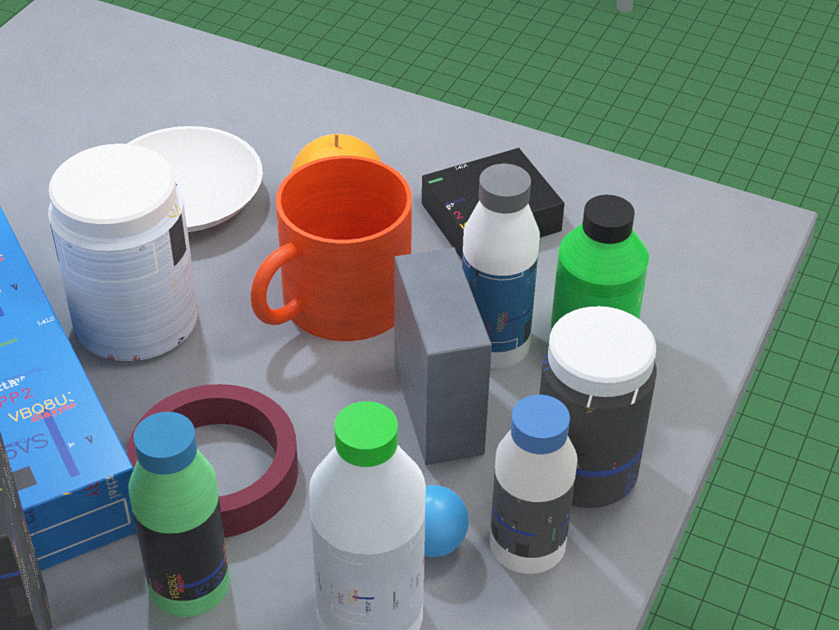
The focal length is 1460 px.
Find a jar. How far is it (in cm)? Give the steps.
Position in the image: (123, 252)
Edge pixels: (103, 145), (146, 359)
Span in the image = sqrt((146 - 103)^2 + (359 - 145)^2) = 218 px
True span: about 13.6 cm
Depth = focal length * true span / span in the image = 1460 * 13.6 / 218 = 91.1 cm
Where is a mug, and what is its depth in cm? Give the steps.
Position in the image: (337, 271)
Edge pixels: (315, 335), (358, 157)
Span in the image = sqrt((358 - 315)^2 + (335 - 157)^2) = 183 px
True span: about 11.9 cm
Depth = focal length * true span / span in the image = 1460 * 11.9 / 183 = 94.9 cm
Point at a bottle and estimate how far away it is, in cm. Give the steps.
Position in the image: (533, 486)
Edge pixels: (494, 479), (573, 489)
Span in the image = sqrt((573 - 494)^2 + (489 - 479)^2) = 80 px
True span: about 4.2 cm
Depth = focal length * true span / span in the image = 1460 * 4.2 / 80 = 76.7 cm
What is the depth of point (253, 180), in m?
1.034
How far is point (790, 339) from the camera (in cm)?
194.6
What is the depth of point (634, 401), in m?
0.789
